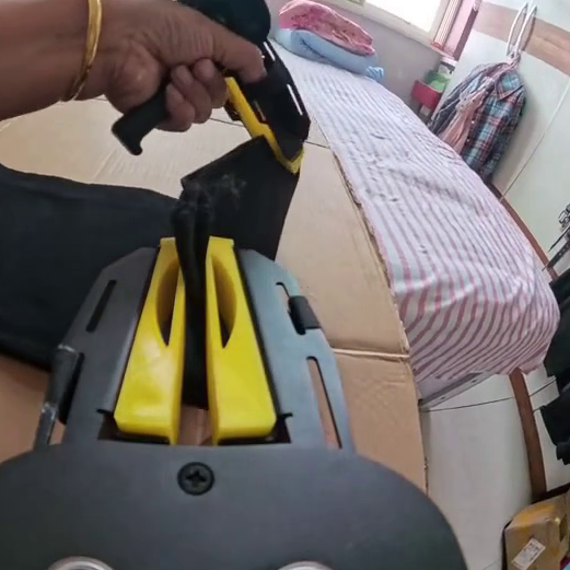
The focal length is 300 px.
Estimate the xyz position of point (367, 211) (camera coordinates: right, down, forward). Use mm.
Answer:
(192, -160, 690)

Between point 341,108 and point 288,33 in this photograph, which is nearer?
point 341,108

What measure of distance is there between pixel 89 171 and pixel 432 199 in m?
0.91

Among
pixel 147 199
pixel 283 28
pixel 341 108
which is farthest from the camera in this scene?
pixel 283 28

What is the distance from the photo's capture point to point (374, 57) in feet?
6.40

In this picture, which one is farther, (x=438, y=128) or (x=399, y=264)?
(x=438, y=128)

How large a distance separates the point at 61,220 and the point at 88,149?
8.90 inches

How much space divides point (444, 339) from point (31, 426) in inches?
29.62

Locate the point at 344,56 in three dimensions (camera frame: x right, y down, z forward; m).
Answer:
(0.527, -1.580, 1.837)

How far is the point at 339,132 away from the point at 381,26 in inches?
91.18

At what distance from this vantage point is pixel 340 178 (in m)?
0.71

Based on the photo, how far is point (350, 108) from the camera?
1.25 metres

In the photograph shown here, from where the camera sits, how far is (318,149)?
2.572 feet

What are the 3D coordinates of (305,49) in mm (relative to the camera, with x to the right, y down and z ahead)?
(245, -1595, 1765)

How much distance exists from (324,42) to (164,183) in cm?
202.7

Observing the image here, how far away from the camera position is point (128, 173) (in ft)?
1.51

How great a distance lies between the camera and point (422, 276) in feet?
2.02

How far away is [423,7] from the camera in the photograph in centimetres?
227.4

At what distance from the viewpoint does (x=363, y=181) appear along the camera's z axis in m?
0.80

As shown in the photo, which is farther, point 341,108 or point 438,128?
point 438,128

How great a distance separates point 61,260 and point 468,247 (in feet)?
3.00

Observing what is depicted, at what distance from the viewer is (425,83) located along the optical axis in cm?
260.8

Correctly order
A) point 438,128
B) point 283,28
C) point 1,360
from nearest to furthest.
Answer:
1. point 1,360
2. point 283,28
3. point 438,128
